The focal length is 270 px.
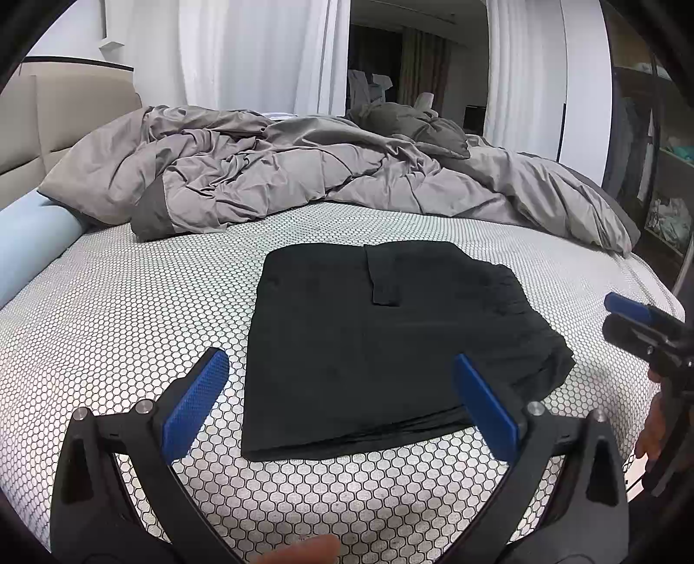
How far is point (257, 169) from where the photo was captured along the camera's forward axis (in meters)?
0.651

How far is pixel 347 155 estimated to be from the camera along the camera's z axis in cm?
69.4

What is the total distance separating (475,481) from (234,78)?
7.158 ft

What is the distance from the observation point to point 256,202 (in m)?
0.607

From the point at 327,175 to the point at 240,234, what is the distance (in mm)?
277

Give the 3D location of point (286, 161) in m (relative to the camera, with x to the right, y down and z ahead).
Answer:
(-0.143, -0.312, 0.663)

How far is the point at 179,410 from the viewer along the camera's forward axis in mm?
65

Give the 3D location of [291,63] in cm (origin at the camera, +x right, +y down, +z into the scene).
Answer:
(-32.7, -145.5, 137.1)

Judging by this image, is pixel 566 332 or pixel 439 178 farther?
pixel 439 178

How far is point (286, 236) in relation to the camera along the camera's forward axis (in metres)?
0.554

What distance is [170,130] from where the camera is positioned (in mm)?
652

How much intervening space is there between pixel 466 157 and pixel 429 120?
0.204 meters

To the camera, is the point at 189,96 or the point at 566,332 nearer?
the point at 566,332

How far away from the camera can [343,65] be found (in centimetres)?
136.2

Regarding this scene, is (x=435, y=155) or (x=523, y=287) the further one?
(x=435, y=155)

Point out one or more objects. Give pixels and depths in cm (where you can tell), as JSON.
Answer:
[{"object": "crumpled grey duvet", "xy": [304, 174], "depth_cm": 65.4}, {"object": "black pants", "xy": [382, 347]}, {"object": "white honeycomb-patterned bed sheet", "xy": [130, 313]}]

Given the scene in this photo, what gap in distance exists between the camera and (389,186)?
0.664 m

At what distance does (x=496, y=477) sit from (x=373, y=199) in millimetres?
630
